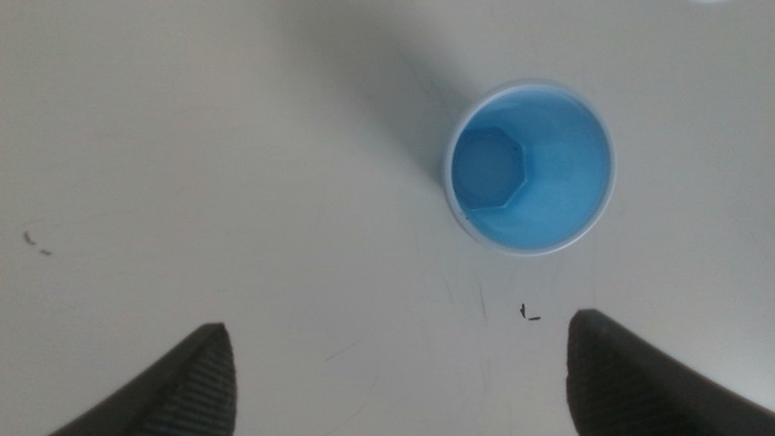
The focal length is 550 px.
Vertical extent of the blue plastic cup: 75 millimetres.
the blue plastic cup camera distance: 290 millimetres.
